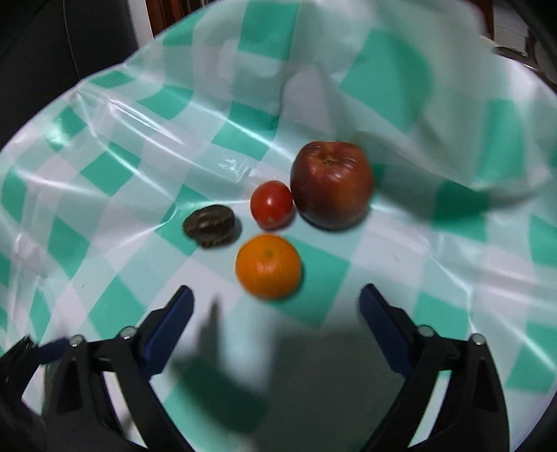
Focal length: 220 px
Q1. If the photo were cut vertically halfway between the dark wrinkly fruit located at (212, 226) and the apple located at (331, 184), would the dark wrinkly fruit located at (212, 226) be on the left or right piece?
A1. left

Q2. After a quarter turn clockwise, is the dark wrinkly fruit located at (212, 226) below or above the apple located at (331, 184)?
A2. above

